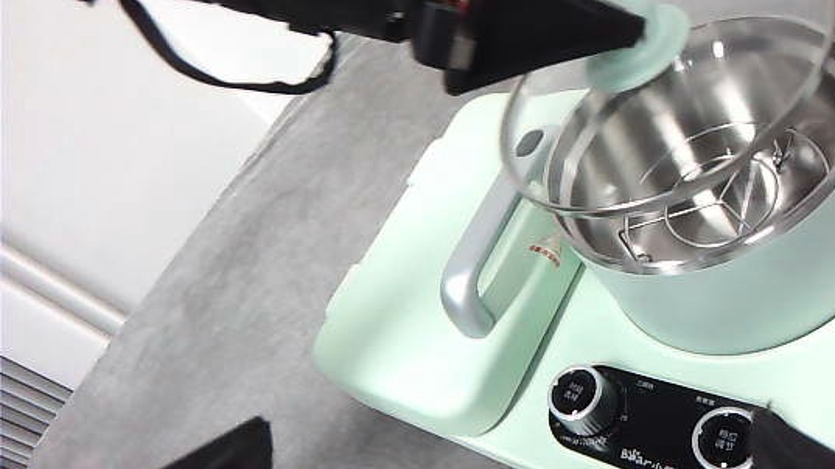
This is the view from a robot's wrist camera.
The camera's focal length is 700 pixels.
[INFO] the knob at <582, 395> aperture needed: 0.04 m
